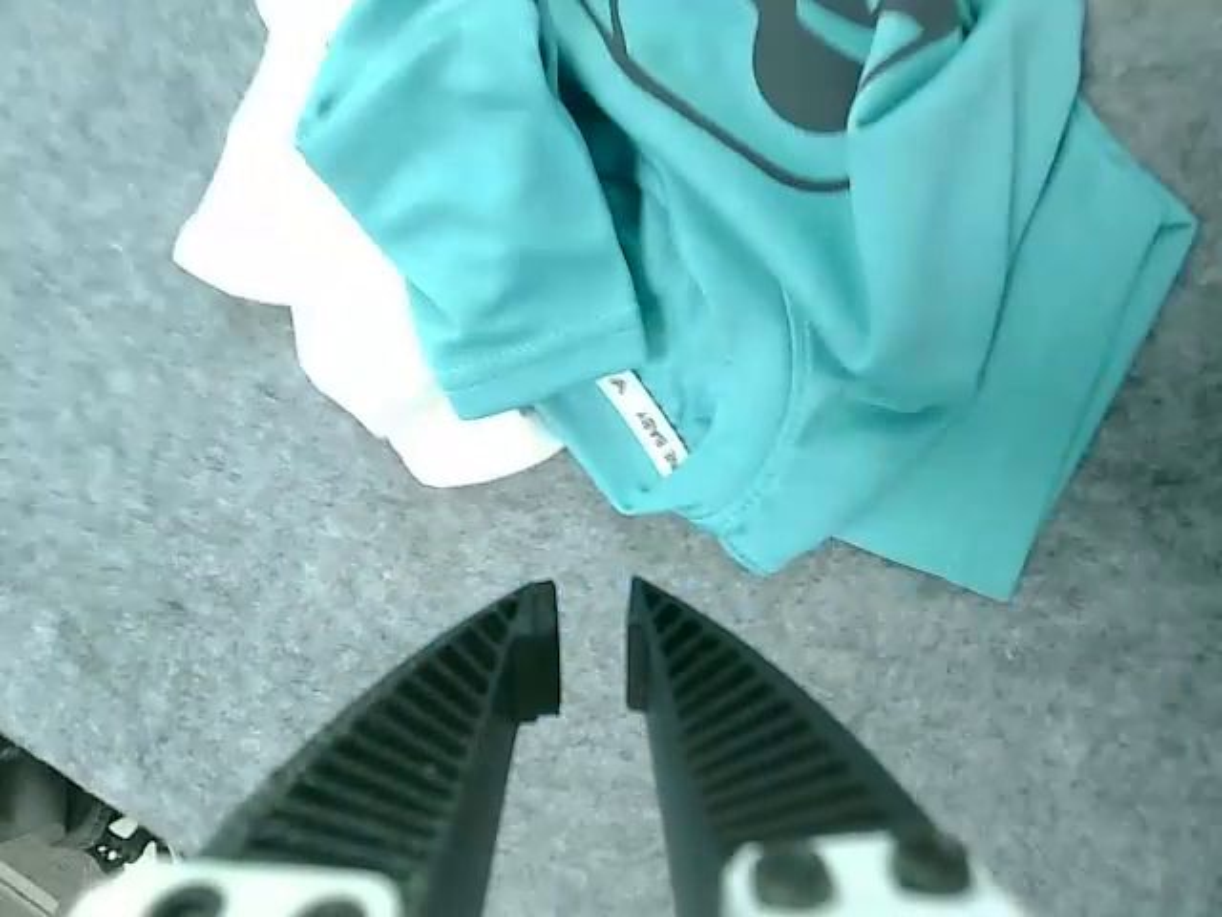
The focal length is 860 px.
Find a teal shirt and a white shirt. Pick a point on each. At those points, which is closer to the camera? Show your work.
Teal shirt: pixel (823, 287), depth: about 21.2 cm
White shirt: pixel (285, 249), depth: about 25.9 cm
Comparison: 21.2 < 25.9
Closer to the camera: teal shirt
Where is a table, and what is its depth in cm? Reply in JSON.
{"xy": [191, 537], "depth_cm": 29.3}
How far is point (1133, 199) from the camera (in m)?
0.22
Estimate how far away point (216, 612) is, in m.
0.29
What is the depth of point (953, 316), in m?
0.22
